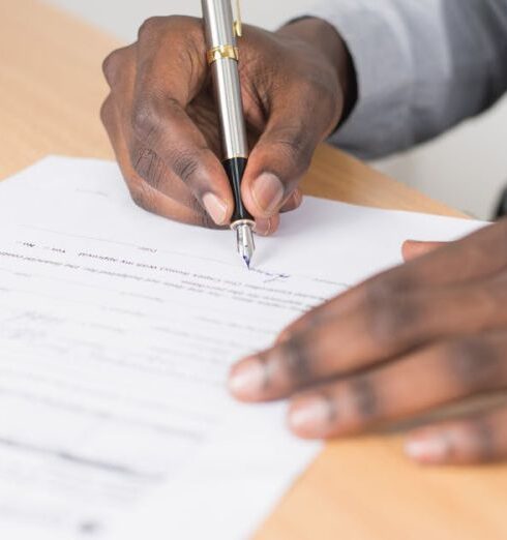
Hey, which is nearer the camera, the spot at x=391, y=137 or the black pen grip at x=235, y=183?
The black pen grip at x=235, y=183
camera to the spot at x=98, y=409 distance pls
41.8 centimeters
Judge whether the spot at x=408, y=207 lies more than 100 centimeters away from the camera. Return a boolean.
False
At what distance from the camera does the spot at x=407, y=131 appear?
71.8 centimeters
